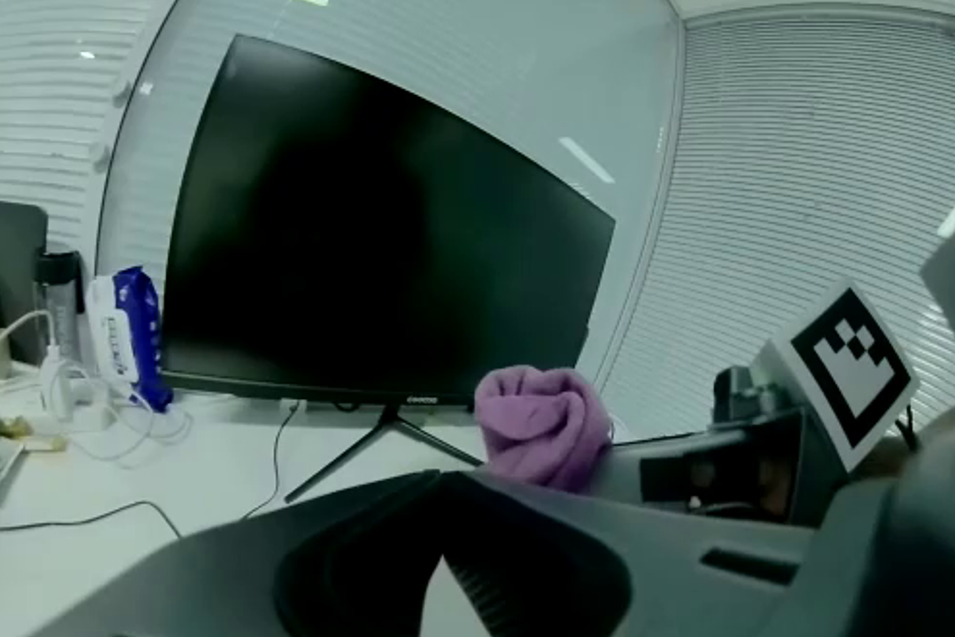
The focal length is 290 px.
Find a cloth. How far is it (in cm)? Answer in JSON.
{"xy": [545, 417], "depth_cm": 13.0}
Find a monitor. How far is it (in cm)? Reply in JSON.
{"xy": [388, 228], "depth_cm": 30.5}
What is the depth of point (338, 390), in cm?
33.6
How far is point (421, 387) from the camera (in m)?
0.388
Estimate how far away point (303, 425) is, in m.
0.410
